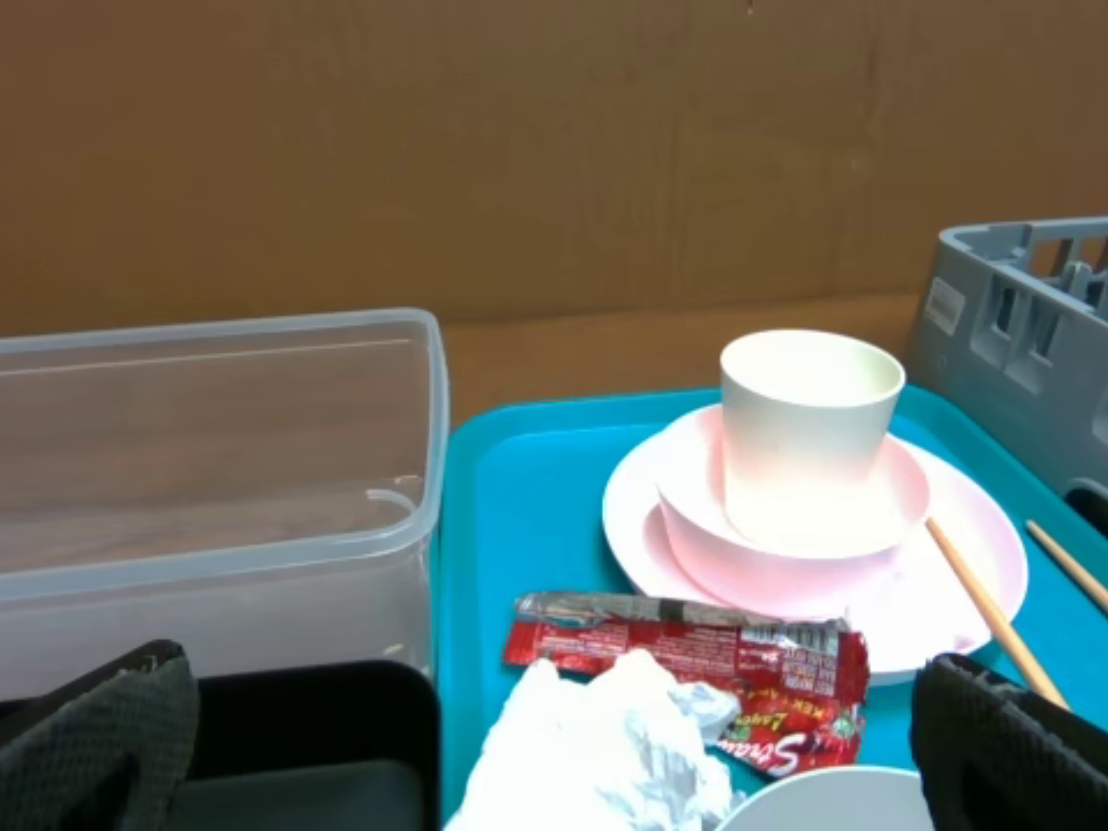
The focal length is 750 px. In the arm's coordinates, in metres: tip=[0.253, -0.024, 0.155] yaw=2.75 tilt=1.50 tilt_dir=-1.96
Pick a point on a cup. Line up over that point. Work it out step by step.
Cup: pixel (806, 428)
Going straight down, the gripper lands: below the picture
Offset right in the picture ≈ 0.099 m
Offset up in the picture ≈ 0.192 m
Picture right, in the arm's axes = (cos(yaw), sin(yaw)) = (cos(2.75), sin(2.75)) = (-0.924, 0.382)
Picture up, in the arm's axes = (-sin(yaw), cos(yaw)) = (-0.382, -0.924)
Move = offset right × picture right + offset up × picture up = 0.099 × (-0.924, 0.382) + 0.192 × (-0.382, -0.924) = (-0.165, -0.140) m
Target = tip + move = (0.253, -0.024) + (-0.165, -0.140) = (0.088, -0.164) m
Distance to move = √((-0.165)² + (-0.140)²) = 0.216 m
Lined up already (within 0.02 m)? 0.216 ≥ 0.02, so no
